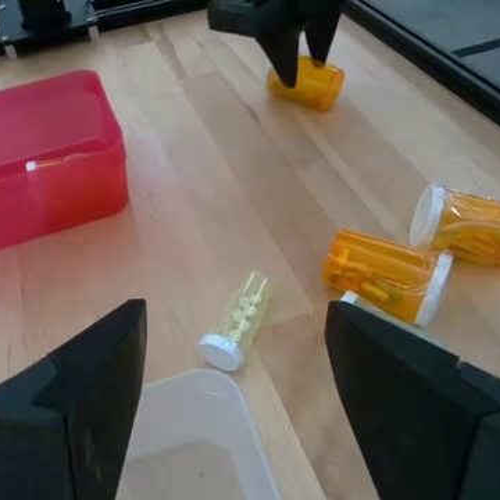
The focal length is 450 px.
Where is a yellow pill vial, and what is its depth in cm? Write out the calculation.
Location: (486, 229)
Endpoints: (468, 260), (484, 198)
Span in the image = √((484 − 468)² + (260 − 198)²) = 64 px
Physical span ≈ 4.2 cm
Distance = focal length × physical span / span in the image = 450 × 4.2 / 64 = 29.5 cm
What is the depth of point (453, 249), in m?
0.298
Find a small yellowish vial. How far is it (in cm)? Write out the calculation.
Location: (227, 342)
Endpoints: (224, 313), (258, 329)
Span in the image = √((258 − 224)² + (329 − 313)²) = 38 px
Physical span ≈ 2.3 cm
Distance = focal length × physical span / span in the image = 450 × 2.3 / 38 = 27.2 cm
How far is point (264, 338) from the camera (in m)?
0.284
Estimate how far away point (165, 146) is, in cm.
42.3
